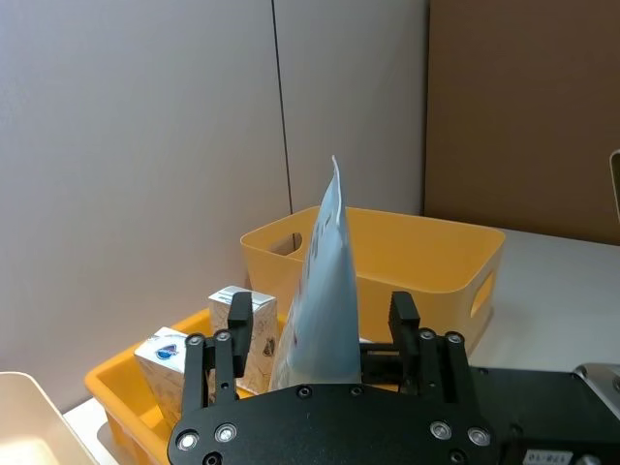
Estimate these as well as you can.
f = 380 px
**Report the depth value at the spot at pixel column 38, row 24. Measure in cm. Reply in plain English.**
The camera is 32.0 cm from the spot at pixel column 38, row 24.

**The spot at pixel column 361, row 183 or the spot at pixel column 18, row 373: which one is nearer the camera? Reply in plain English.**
Should be the spot at pixel column 18, row 373.

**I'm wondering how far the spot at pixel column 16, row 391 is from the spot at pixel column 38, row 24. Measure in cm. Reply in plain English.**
Somewhere around 31.8 cm.

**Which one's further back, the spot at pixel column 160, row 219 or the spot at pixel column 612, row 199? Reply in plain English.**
It would be the spot at pixel column 612, row 199.

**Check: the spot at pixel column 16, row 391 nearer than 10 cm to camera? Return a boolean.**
False

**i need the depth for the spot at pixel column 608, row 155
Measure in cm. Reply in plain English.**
About 67.1 cm from the camera.

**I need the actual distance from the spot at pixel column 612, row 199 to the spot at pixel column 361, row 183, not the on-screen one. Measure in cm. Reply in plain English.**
Approximately 45.5 cm.

